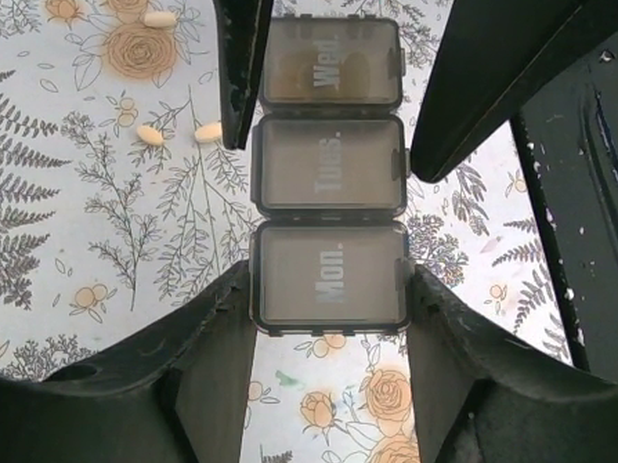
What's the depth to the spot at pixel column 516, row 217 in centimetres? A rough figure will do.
34 centimetres
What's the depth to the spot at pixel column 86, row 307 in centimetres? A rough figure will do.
29 centimetres
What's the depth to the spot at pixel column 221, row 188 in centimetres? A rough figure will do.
32 centimetres
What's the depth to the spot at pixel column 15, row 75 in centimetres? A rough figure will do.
32 centimetres
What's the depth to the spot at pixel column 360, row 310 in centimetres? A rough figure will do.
13 centimetres
